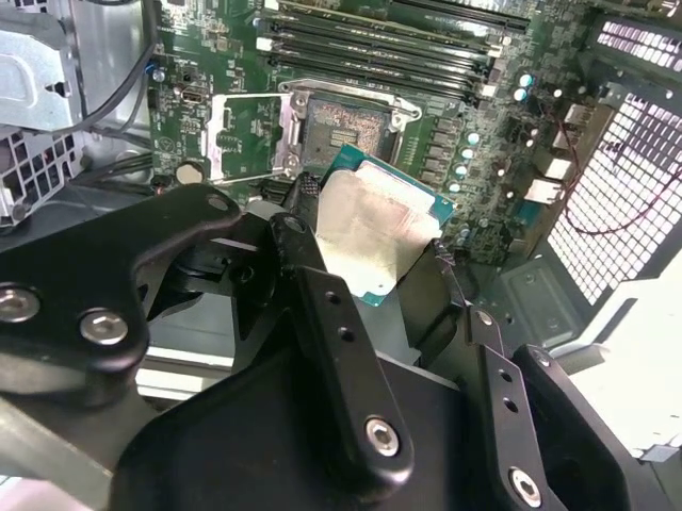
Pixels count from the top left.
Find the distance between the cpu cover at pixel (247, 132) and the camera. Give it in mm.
about 313 mm

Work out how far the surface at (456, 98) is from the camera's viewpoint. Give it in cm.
about 29.4 cm

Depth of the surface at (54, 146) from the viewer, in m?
about 0.303 m

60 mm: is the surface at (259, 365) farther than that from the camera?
yes

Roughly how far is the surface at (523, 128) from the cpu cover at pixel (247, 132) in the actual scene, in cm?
about 20.2 cm

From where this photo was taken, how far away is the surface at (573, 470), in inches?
about 3.5 in

